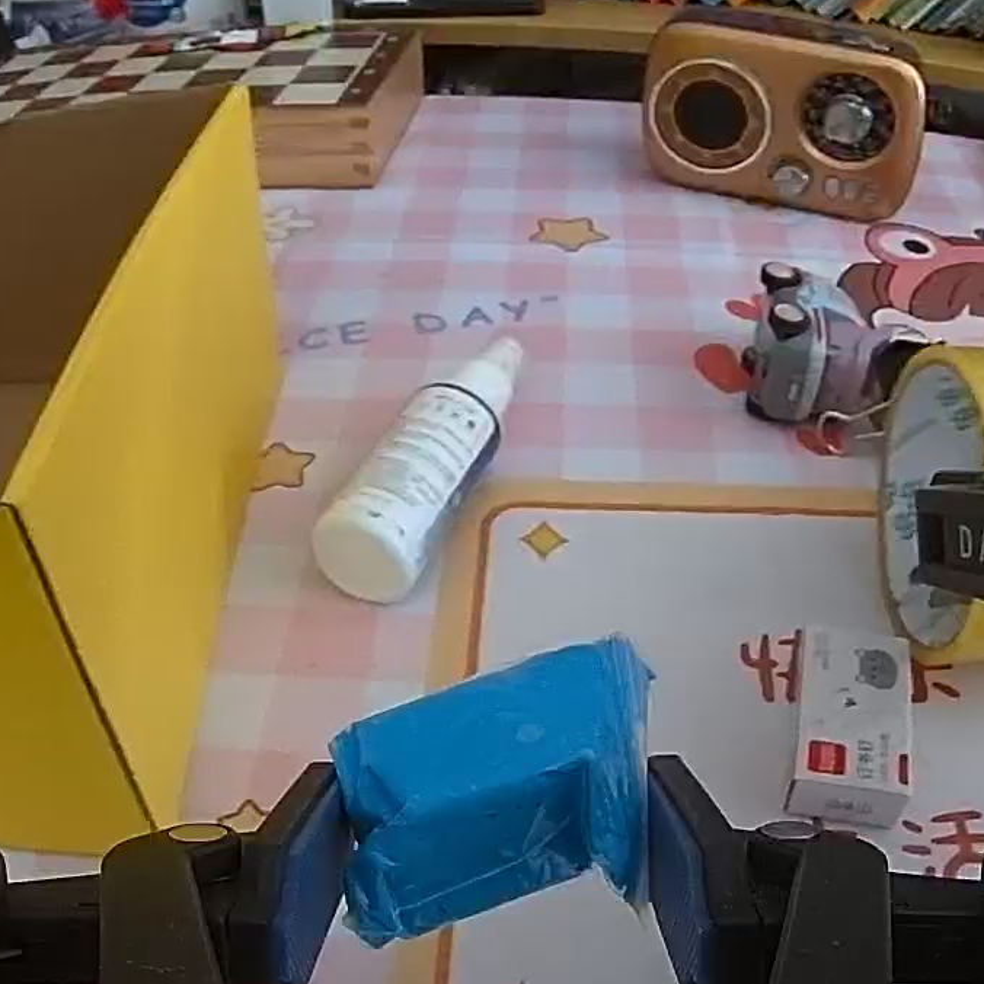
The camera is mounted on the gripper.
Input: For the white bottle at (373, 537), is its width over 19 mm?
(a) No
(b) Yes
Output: b
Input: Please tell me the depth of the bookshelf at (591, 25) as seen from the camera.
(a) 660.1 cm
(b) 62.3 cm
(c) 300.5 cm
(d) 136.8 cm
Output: b
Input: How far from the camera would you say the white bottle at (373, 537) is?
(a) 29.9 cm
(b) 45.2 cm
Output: a
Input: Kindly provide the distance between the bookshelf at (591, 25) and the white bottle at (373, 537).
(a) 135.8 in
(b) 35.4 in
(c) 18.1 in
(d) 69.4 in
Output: c
